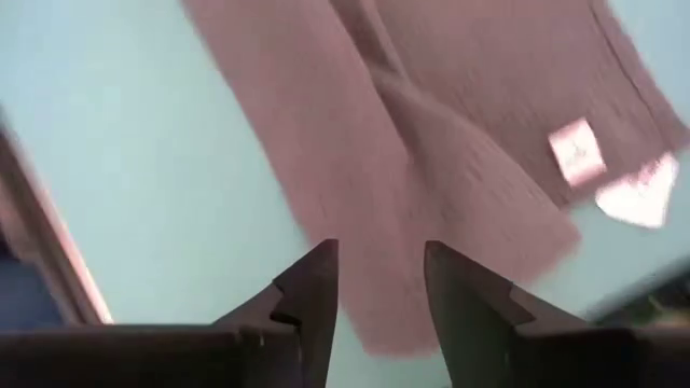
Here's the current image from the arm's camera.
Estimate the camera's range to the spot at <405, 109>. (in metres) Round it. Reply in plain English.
0.23 meters from the camera.

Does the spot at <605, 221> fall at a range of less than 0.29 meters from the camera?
Yes.

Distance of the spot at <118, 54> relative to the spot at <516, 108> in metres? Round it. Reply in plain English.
About 0.29 meters.

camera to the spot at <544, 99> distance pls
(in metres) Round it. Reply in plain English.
The spot at <544, 99> sits about 0.23 meters away.

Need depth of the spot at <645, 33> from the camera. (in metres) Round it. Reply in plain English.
It's roughly 0.24 meters from the lens.

